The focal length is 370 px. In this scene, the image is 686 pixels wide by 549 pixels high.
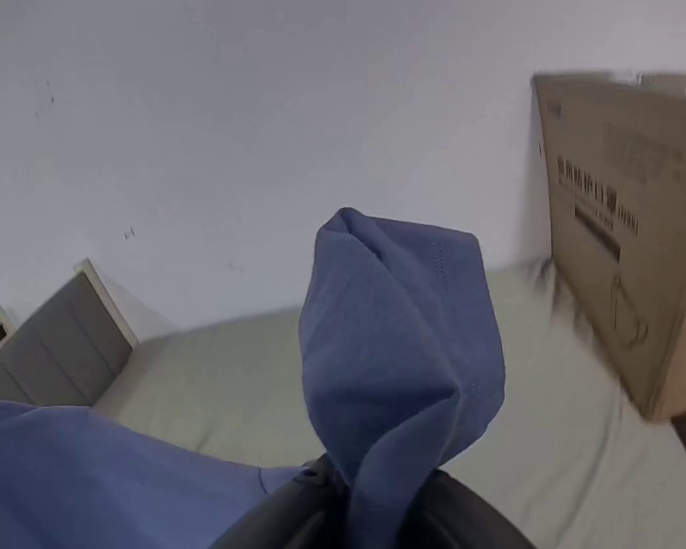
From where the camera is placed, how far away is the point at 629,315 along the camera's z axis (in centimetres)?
50.1

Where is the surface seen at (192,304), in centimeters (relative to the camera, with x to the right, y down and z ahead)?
(-51.6, 9.7, 119.4)

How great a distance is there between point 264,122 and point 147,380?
0.830m

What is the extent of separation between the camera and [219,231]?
104.7 centimetres

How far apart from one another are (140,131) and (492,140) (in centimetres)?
95.6

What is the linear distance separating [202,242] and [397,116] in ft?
2.187

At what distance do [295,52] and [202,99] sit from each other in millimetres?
272

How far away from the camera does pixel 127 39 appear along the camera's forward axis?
2.584ft

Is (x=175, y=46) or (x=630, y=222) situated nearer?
(x=630, y=222)

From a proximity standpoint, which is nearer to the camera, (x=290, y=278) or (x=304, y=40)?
(x=304, y=40)

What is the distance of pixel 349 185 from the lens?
936 mm

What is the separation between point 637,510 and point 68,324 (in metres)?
1.498

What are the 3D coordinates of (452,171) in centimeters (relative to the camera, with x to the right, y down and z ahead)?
(27.3, -26.3, 88.2)

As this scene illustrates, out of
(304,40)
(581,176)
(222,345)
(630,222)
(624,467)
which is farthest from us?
(222,345)

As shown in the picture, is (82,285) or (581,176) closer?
(581,176)

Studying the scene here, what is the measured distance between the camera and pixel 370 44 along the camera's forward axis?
760mm

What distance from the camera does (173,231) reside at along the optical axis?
106.5cm

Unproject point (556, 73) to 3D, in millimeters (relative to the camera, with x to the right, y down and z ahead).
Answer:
(504, -501, 715)

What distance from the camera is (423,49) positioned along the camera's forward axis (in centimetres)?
74.8

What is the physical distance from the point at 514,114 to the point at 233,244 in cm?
84.5

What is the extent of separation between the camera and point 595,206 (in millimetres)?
586

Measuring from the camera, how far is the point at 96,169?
3.250 ft

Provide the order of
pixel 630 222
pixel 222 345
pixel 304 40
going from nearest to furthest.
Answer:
pixel 630 222 → pixel 304 40 → pixel 222 345
